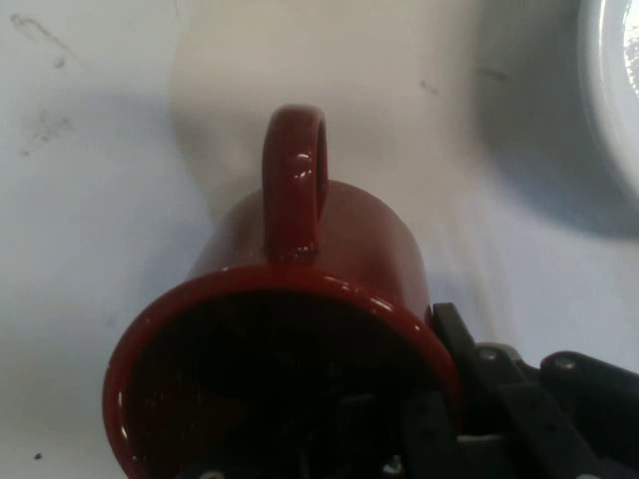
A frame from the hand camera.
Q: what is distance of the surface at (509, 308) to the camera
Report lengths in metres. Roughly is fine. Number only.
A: 0.25
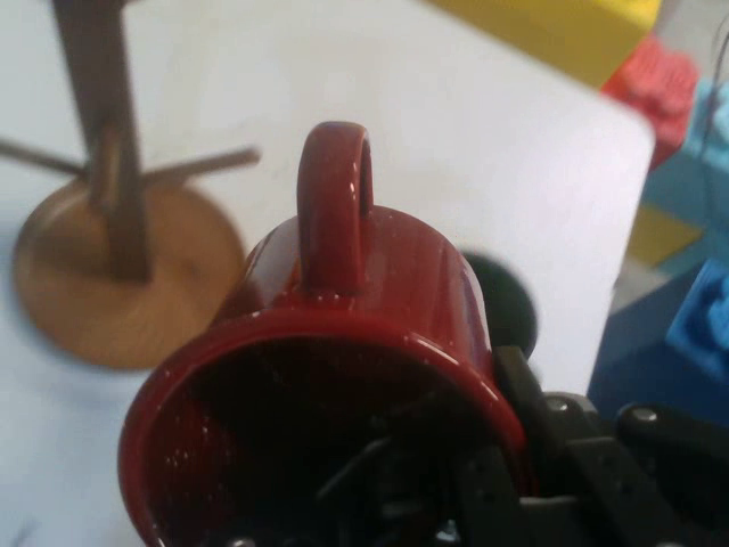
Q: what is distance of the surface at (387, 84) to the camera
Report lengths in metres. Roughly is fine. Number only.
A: 0.59
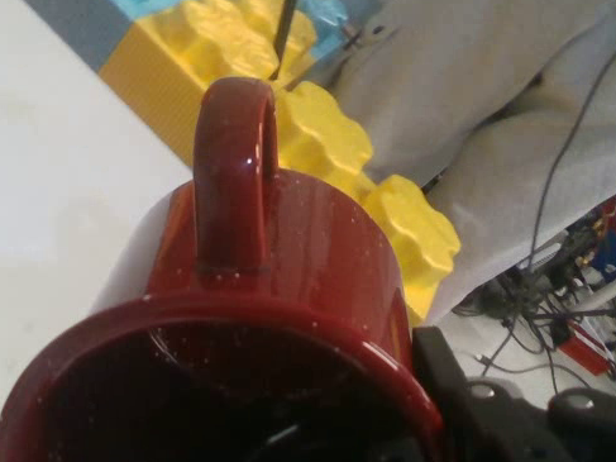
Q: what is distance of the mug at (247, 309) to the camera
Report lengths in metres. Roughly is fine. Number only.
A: 0.13
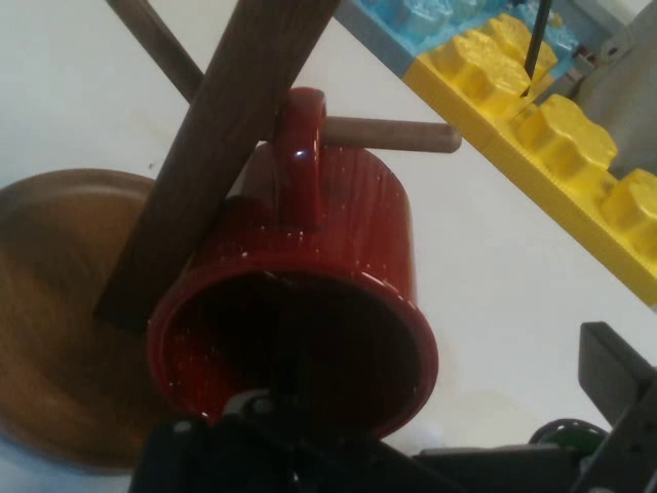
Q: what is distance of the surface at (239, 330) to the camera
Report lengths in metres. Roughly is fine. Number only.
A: 0.26
